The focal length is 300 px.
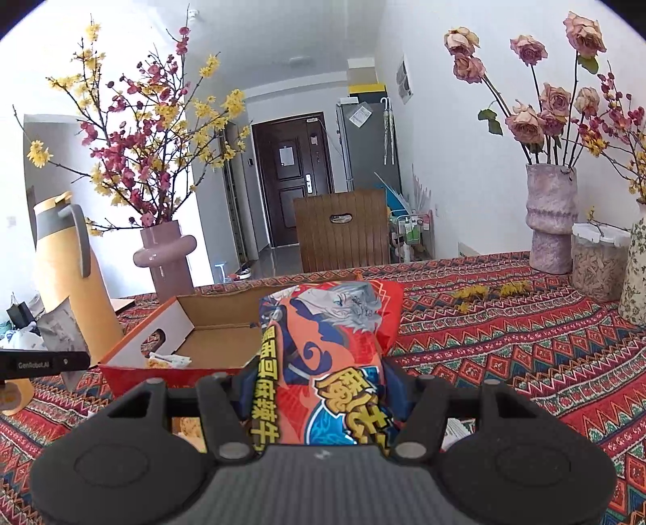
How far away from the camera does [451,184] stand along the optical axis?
4.935ft

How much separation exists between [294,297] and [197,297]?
40.4cm

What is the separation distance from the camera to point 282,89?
3.728 m

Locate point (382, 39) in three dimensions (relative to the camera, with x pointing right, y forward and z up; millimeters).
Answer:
(578, 2130, 2478)

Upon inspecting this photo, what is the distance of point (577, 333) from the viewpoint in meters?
0.313

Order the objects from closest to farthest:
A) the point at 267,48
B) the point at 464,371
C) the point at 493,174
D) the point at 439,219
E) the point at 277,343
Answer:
the point at 277,343, the point at 464,371, the point at 493,174, the point at 439,219, the point at 267,48

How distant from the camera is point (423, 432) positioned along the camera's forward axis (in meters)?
0.062

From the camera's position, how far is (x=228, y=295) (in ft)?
1.584

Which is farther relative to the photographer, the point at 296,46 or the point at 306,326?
the point at 296,46

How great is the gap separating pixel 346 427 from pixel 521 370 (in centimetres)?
28.3

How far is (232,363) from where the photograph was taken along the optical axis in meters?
0.399

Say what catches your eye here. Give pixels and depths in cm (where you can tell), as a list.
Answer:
- jar (598,263)
- large orange snack bag (331,355): 11.5 cm

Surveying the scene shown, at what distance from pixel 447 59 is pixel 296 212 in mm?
1099

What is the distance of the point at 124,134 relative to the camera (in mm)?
415

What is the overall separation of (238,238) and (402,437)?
3.827 m

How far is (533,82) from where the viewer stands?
545 mm

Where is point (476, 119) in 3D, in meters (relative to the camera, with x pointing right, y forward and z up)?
(0.651, 1.005, 0.732)

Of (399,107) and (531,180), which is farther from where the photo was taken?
(399,107)
